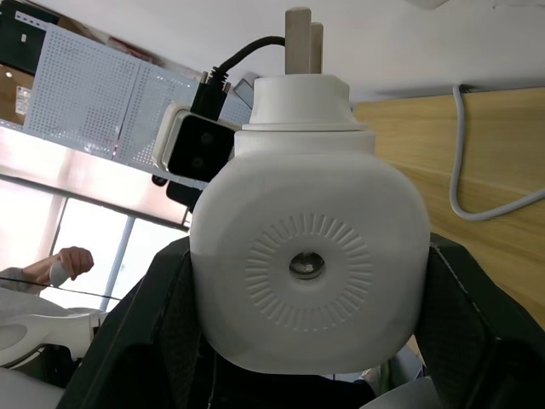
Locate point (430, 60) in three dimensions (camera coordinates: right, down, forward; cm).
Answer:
(18.2, -16.3, 38.0)

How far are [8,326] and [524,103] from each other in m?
0.51

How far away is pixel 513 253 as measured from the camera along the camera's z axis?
282 millimetres

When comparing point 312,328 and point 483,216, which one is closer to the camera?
point 312,328

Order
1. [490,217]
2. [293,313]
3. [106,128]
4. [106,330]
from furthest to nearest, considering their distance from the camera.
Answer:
[106,128], [490,217], [293,313], [106,330]

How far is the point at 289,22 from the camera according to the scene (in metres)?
0.09

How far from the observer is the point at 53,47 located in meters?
1.33

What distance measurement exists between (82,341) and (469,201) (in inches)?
15.51

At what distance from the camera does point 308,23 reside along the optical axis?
0.285 feet

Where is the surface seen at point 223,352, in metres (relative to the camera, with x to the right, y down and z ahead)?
(-0.013, 0.038, 0.084)

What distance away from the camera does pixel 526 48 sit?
272 millimetres

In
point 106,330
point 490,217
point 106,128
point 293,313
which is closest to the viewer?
point 106,330

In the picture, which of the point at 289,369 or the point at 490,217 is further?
the point at 490,217

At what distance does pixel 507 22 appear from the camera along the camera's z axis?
25.0 centimetres

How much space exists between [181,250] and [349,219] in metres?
0.04

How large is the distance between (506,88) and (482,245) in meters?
0.18

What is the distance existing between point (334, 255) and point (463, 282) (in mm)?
27

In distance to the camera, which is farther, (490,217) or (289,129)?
(490,217)

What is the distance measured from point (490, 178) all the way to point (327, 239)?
1.053 feet

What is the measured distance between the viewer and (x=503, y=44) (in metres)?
0.28

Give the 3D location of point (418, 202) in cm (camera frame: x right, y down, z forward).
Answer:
(3.4, 0.0, 7.7)

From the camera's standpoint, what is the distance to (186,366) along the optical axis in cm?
7.3

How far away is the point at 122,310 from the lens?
65 mm
